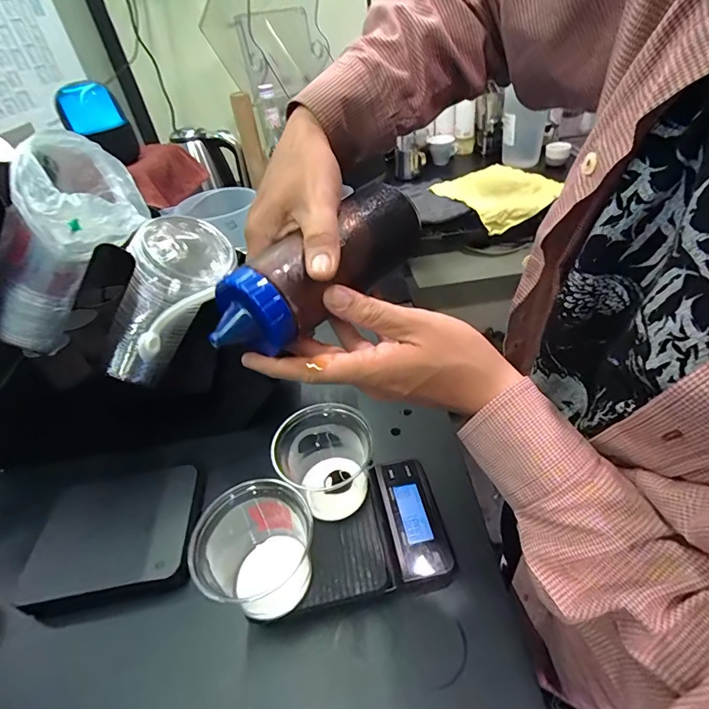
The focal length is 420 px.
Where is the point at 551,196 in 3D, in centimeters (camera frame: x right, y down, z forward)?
(49.4, -39.8, 101.2)

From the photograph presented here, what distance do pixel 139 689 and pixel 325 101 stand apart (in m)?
0.510

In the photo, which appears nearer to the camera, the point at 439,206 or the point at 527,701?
the point at 527,701

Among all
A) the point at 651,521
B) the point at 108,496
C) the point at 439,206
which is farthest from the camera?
the point at 439,206

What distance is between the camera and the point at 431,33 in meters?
0.317

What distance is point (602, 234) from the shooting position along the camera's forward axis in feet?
0.770

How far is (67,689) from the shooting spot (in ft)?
1.284

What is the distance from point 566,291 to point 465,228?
841mm

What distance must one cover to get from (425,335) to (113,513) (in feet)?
1.354

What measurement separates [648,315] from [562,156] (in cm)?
120.3

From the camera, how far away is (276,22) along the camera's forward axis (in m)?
0.923

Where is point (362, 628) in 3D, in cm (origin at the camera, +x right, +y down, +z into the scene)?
(0.8, 24.6, 39.6)

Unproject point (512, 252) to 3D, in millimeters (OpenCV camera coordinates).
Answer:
(464, -301, 1196)

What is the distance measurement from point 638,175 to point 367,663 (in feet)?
1.368

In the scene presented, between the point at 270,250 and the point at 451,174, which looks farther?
the point at 451,174

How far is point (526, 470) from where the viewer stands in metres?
0.255

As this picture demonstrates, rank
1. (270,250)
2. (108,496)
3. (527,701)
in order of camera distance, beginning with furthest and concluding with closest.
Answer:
(108,496) > (527,701) > (270,250)

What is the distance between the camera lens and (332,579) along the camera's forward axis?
15.63 inches

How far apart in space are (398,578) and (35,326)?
0.437 metres

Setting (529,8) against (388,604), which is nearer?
(529,8)

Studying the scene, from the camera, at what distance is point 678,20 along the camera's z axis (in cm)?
17.2

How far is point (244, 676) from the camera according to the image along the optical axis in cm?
38.0

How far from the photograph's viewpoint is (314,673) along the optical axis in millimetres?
378
